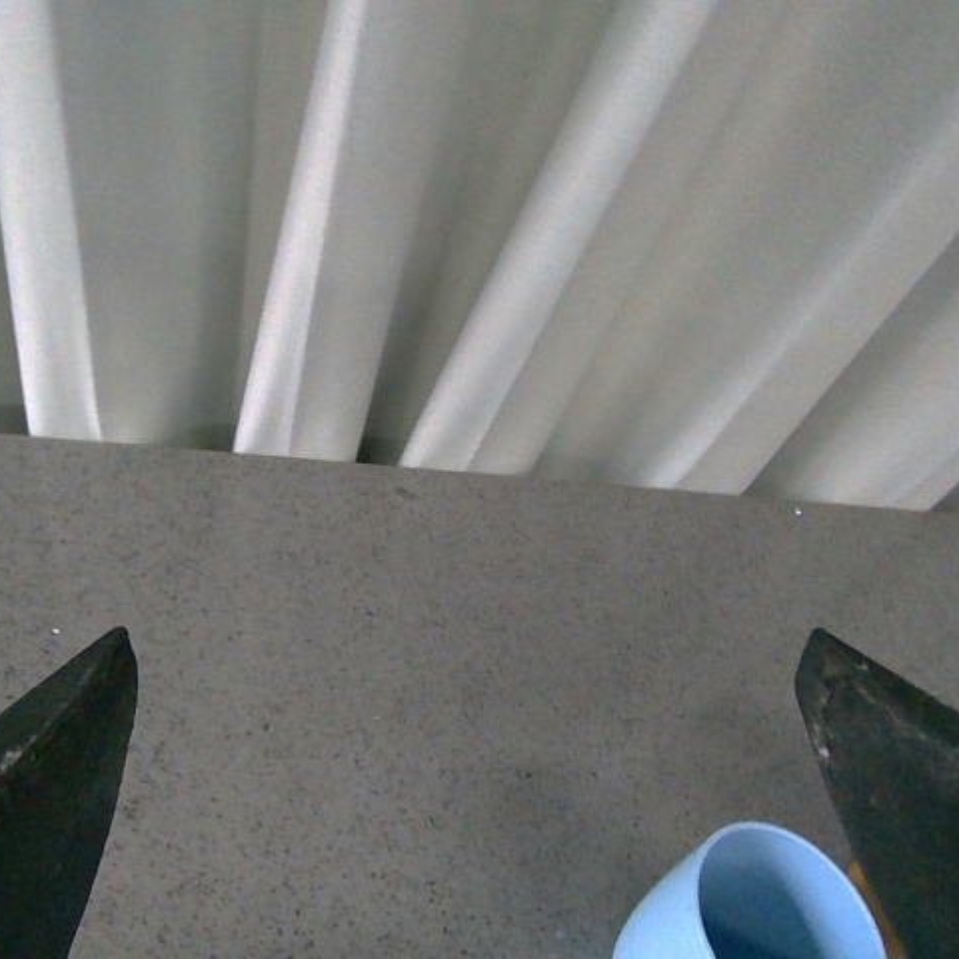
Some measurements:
Q: What's the depth of the cup at (758, 894) in this frame, in m?
A: 0.348 metres
Q: To have my jaws aim straight at the cup at (758, 894), which way in my camera view: up or down?
A: down
Q: Give the lateral move that would center the gripper on the cup at (758, 894). I need it in m.
A: 0.155 metres right
